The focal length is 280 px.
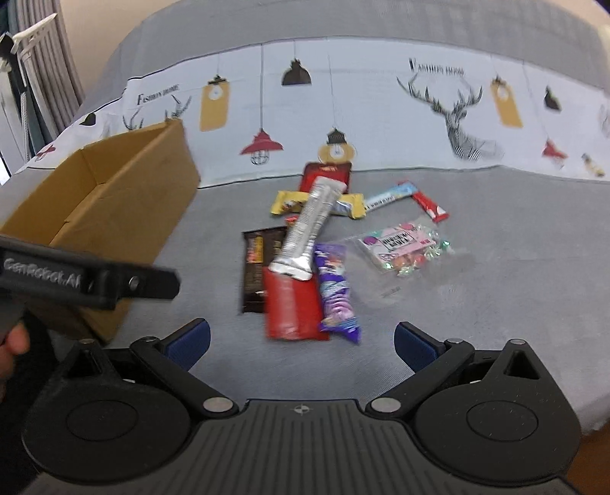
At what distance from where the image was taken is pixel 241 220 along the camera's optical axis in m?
0.396

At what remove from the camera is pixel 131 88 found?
519mm

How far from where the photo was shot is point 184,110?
0.505 m

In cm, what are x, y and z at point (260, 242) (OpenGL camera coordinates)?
(-5.2, 1.6, -33.0)

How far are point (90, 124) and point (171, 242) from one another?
495 millimetres

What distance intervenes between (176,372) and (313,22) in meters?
0.665

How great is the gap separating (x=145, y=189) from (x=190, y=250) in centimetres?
10.5

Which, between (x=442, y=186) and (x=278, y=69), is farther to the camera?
(x=278, y=69)

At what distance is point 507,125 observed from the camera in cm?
42.9

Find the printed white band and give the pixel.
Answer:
[381, 114]

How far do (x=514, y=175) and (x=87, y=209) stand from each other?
629mm

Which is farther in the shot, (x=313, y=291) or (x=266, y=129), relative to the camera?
(x=266, y=129)

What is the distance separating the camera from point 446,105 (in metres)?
0.450

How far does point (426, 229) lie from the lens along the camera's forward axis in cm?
33.0

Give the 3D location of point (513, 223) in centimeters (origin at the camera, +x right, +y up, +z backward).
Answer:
(28.9, 4.6, -31.8)

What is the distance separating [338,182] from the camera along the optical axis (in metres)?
0.378

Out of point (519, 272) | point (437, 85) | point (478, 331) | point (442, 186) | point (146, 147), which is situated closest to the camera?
point (478, 331)

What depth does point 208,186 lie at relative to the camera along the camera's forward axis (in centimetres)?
48.7
